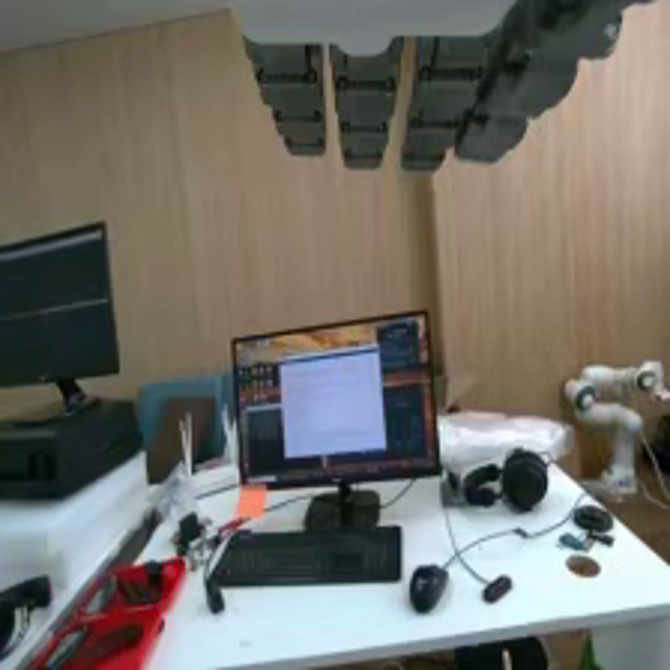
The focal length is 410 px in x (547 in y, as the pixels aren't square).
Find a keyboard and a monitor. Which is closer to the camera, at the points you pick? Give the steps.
Keyboard: at (306, 554), depth ≈ 95.2 cm
Monitor: at (336, 402), depth ≈ 108.5 cm
Depths: 95.2 < 108.5
Closer to the camera: keyboard
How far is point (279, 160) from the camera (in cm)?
270.5
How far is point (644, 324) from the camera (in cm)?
256.6
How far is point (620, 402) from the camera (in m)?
2.588
